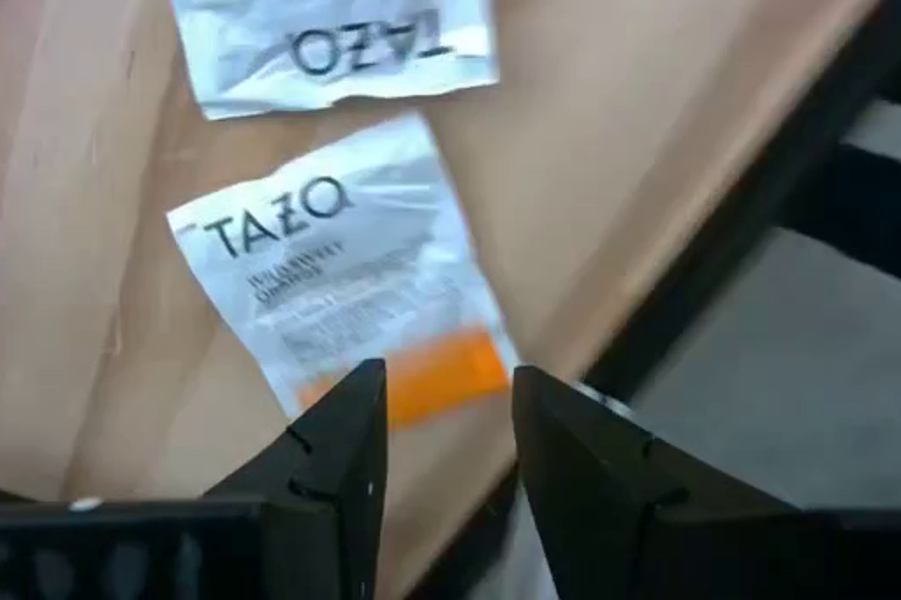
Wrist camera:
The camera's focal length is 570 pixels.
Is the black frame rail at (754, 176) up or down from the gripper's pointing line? Move up.
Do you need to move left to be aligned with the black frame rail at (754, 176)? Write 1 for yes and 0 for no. 0
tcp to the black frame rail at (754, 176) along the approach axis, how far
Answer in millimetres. Around 47 mm forward.
